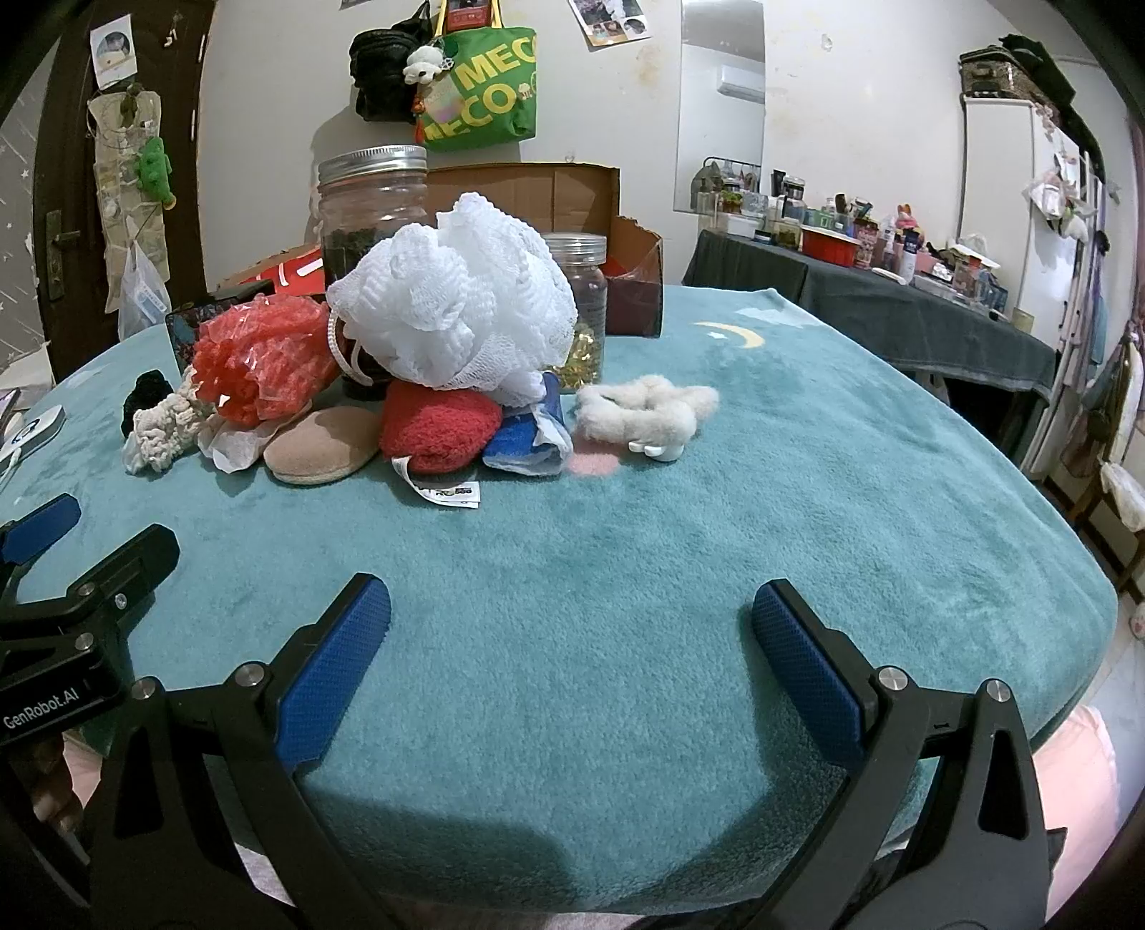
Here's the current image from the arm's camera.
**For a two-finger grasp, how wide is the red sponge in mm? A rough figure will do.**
about 28 millimeters

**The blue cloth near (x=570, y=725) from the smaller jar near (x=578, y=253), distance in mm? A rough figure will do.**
about 183 millimeters

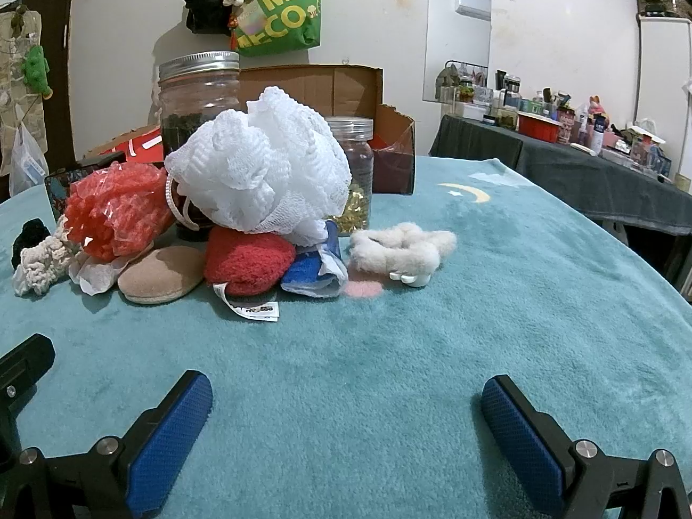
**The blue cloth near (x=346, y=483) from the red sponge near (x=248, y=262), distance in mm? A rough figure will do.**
about 98 millimeters

